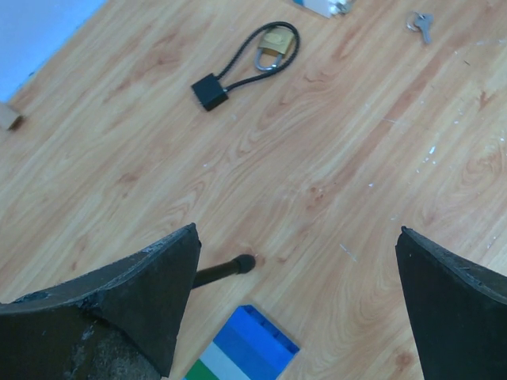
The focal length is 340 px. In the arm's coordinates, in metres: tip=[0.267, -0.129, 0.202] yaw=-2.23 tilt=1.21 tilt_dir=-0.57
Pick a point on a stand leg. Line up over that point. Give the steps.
Stand leg: pixel (224, 270)
Going straight down, the gripper lands at: (345, 271)
Offset right in the picture: about -0.101 m
Offset up in the picture: about -0.002 m
Picture right, in the arm's axes = (cos(yaw), sin(yaw)) = (cos(-2.23), sin(-2.23)) = (-0.612, -0.790)
Picture up, in the arm's axes = (-sin(yaw), cos(yaw)) = (0.790, -0.612)
Move = offset right * picture right + offset up * picture up = -0.101 * (-0.612, -0.790) + (-0.002) * (0.790, -0.612) = (0.060, 0.081) m
Goal = tip + move = (0.267, -0.129) + (0.060, 0.081) = (0.327, -0.048) m
Distance to move = sqrt(0.060^2 + 0.081^2) = 0.101 m
Lined up before the move (within 0.02 m)? 0.101 >= 0.02, so no
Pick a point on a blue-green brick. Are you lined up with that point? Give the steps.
Blue-green brick: pixel (239, 348)
Going straight down, the gripper lands at: (345, 271)
Offset right in the picture: about -0.090 m
Offset up in the picture: about -0.067 m
Picture right, in the arm's axes = (cos(yaw), sin(yaw)) = (cos(-2.23), sin(-2.23)) = (-0.612, -0.790)
Picture up, in the arm's axes = (-sin(yaw), cos(yaw)) = (0.790, -0.612)
Move = offset right * picture right + offset up * picture up = -0.090 * (-0.612, -0.790) + (-0.067) * (0.790, -0.612) = (0.002, 0.112) m
Goal = tip + move = (0.267, -0.129) + (0.002, 0.112) = (0.269, -0.017) m
Distance to move = sqrt(0.002^2 + 0.112^2) = 0.112 m
Lined up (within 0.02 m)? 0.112 >= 0.02, so no
